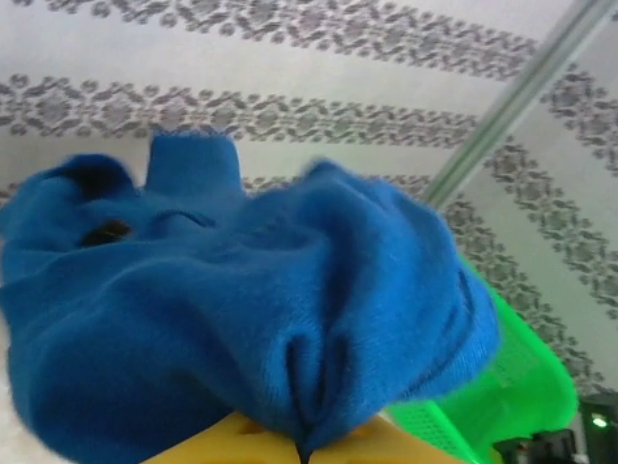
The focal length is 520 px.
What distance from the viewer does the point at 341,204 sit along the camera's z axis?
0.287 ft

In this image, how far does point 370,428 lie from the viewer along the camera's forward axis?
0.079 metres

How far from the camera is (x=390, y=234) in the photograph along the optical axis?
0.265ft

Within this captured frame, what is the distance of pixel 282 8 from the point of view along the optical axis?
51.3 cm

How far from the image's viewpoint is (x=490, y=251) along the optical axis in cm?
86.8

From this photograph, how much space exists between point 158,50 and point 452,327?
0.481m

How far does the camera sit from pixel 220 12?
0.487 metres

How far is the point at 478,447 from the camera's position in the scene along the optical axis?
64.6 centimetres

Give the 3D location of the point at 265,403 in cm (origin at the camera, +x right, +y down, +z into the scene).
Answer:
(-0.6, 2.5, 7.4)

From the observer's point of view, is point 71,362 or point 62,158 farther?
point 62,158

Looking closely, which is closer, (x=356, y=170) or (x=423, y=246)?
(x=423, y=246)

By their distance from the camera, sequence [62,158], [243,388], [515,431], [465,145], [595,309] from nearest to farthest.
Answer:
[243,388] < [62,158] < [515,431] < [595,309] < [465,145]

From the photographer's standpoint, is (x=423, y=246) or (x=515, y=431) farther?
(x=515, y=431)

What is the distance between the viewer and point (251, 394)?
0.077 meters

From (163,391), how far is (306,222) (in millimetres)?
40

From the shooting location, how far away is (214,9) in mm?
482

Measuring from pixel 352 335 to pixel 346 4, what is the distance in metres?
0.537

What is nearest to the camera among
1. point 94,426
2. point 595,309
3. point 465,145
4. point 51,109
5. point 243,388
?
point 243,388

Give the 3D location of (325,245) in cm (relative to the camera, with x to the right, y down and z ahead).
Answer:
(0.3, 0.2, 8.5)

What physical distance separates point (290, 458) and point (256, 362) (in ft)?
0.046

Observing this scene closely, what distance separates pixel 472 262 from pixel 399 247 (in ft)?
2.835

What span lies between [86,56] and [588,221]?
0.672 metres

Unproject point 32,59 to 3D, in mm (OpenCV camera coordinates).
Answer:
(-240, -149, 441)
